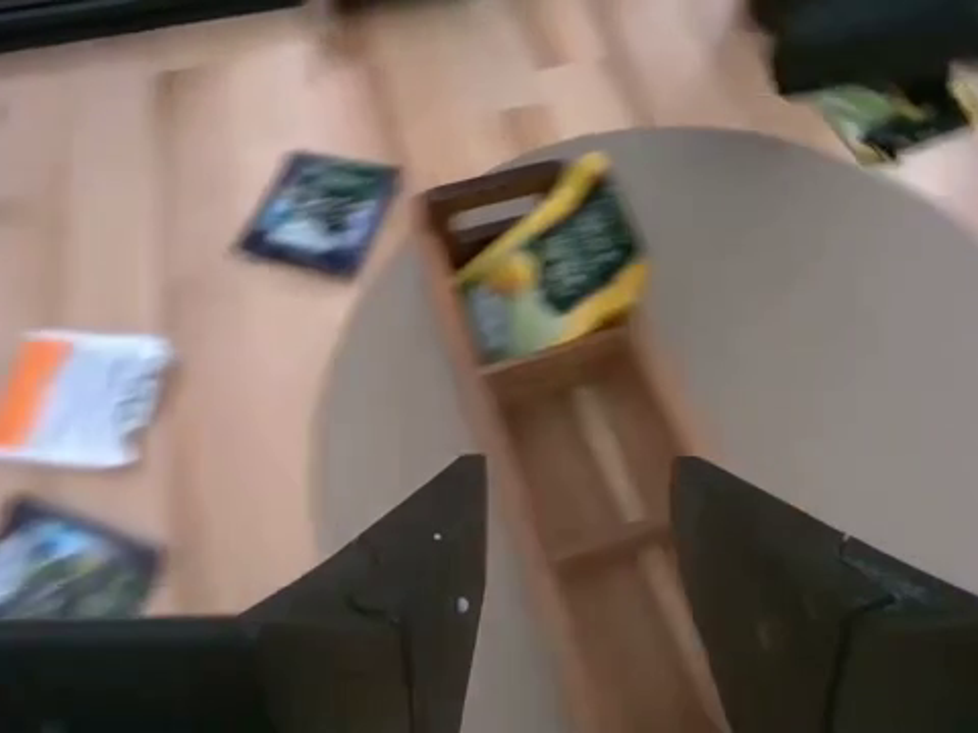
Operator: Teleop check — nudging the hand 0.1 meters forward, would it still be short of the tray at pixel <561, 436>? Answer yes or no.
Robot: yes
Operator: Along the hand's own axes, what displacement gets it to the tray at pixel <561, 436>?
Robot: 0.006 meters to the right / 0.076 meters down / 0.171 meters forward
